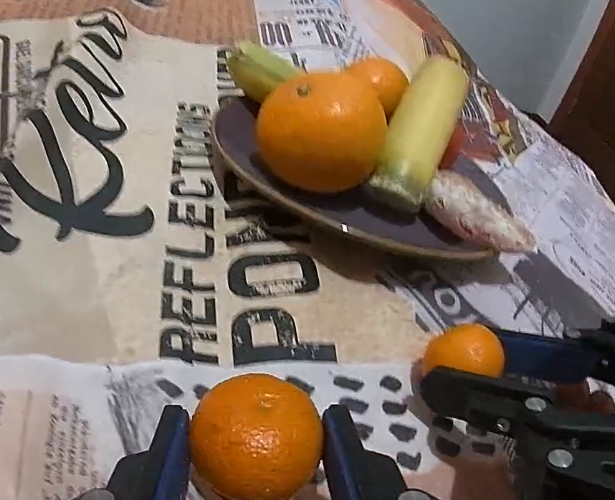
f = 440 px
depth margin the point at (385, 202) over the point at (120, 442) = 10.9 centimetres
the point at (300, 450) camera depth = 10.0 centimetres
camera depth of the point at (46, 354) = 14.1 centimetres
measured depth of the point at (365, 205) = 24.4 centimetres
